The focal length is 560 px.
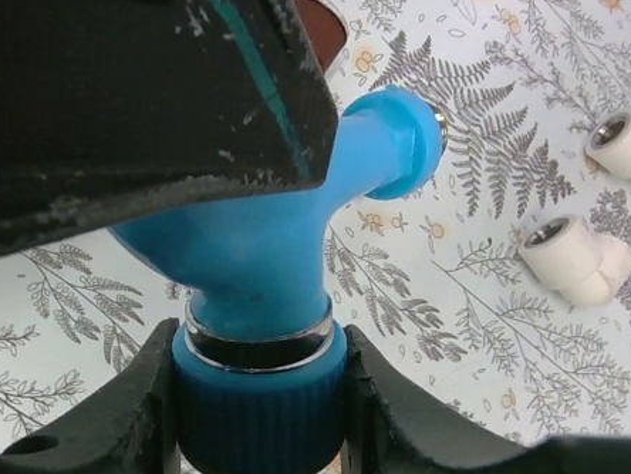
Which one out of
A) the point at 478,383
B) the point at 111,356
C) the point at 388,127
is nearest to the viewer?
the point at 388,127

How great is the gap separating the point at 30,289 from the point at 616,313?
35.4 centimetres

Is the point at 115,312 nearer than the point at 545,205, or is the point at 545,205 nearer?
the point at 115,312

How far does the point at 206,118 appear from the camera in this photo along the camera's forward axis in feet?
0.211

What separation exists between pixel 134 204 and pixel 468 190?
0.310 meters

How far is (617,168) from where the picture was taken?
0.380m

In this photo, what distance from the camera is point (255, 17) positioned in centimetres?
6.4

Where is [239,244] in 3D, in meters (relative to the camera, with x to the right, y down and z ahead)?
(-0.012, 0.001, 0.089)

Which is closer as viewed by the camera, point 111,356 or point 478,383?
point 111,356

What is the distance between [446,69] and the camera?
1.179 feet

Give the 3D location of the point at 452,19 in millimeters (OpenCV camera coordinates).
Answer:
(87, -138, 370)

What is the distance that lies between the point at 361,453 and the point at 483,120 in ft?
0.996

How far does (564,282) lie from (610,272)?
0.088ft

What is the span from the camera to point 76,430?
7.7cm

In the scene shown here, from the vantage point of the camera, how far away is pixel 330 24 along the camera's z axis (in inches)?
11.34

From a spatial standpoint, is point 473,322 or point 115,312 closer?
point 115,312

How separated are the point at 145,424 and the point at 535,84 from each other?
0.373m

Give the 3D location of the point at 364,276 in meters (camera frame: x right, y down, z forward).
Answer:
(0.026, 0.022, 0.307)

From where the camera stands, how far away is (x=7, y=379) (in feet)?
0.744

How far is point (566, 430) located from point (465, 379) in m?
0.079

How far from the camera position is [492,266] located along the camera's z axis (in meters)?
0.343

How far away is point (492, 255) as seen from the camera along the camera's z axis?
0.345 metres

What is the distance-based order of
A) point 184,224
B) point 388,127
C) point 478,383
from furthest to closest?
point 478,383 → point 388,127 → point 184,224
